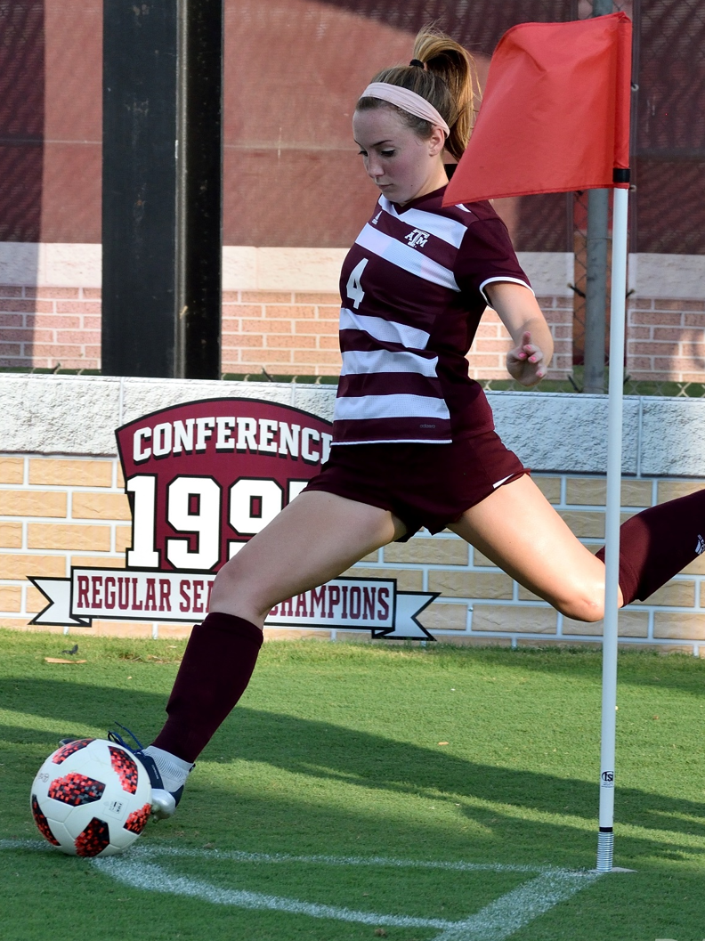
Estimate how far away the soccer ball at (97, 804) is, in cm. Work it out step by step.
Opposite edges: (30, 797), (151, 797)
Real size ≈ 30.8 cm
Size in the image = 151 − 30 = 121 px
Focal length ≈ 3050 px
Distance from the camera = focal length × real size ÷ size in the image = 3050 × 30.8 ÷ 121 = 776.4 cm
